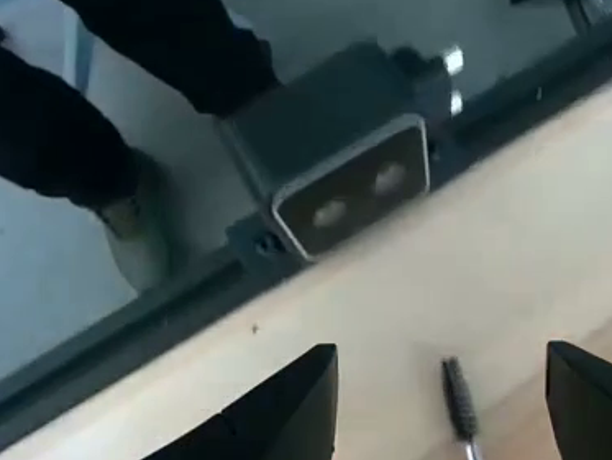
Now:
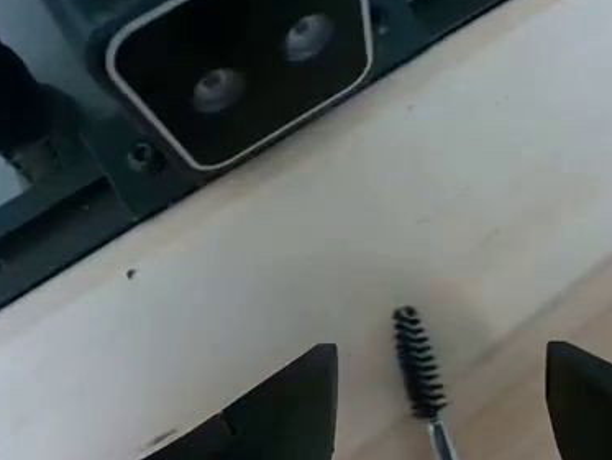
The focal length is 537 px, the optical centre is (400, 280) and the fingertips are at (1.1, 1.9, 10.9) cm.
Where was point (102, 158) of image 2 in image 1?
[237, 246]
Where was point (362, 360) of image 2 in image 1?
[417, 400]
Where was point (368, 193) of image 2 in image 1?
[425, 271]
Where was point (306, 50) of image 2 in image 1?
[386, 185]
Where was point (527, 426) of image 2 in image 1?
[543, 449]
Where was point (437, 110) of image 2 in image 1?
[476, 212]
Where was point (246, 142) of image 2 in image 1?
[341, 237]
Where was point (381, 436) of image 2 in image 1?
[427, 457]
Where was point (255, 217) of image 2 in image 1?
[343, 289]
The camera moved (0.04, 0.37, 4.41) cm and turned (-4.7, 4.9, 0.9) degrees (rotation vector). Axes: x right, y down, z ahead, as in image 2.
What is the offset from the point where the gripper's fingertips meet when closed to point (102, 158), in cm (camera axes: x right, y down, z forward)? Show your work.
In image 1: (237, 246)
Lens distortion: small
With the camera's turn undone = (237, 246) rotated by (4.7, -4.9, -0.9) degrees = (183, 203)
Disparity in x = 183 - 102 = 81 px
Pixels from centre = 183 - 400 = -217 px
Depth = (focal length · move right - pixels from centre · move ahead) / disparity = (537 · 0.04 - (-217) · 4.41) / 81 = (21.48 - (-956.97)) / 81 = 978.45 / 81 = 12.1 cm
Right of the camera = (x - centre x) · depth / focal length = (102 - 400) · 12.1 / 537 = -6.7 cm
Down from the camera = (y - centre y) · depth / focal length = (158 - 280) · 12.1 / 537 = -2.7 cm
Offset = (right, down, depth) - fingertips = (-6.7, -2.7, 12.1) - (1.1, 1.9, 10.9) = (-7.8, -4.6, 1.2) cm
Is that point where the fingertips would close? no
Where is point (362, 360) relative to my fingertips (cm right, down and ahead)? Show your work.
In image 1: (417, 400)
Lens distortion: small
With the camera's turn undone = (417, 400) rotated by (4.7, -4.9, -0.9) degrees = (373, 355)
Disparity in x = 373 - 362 = 11 px
Pixels from centre = 373 - 400 = -27 px
Depth = (focal length · move right - pixels from centre · move ahead) / disparity = (537 · 0.04 - (-27) · 4.41) / 11 = (21.48 - (-119.07)) / 11 = 140.55 / 11 = 12.8 cm
Right of the camera = (x - centre x) · depth / focal length = (362 - 400) · 12.8 / 537 = -0.9 cm
Down from the camera = (y - centre y) · depth / focal length = (360 - 280) · 12.8 / 537 = 1.9 cm
Offset = (right, down, depth) - fingertips = (-0.9, 1.9, 12.8) - (1.1, 1.9, 10.9) = (-2.0, 0.0, 1.9) cm
Is that point where the fingertips would close? no
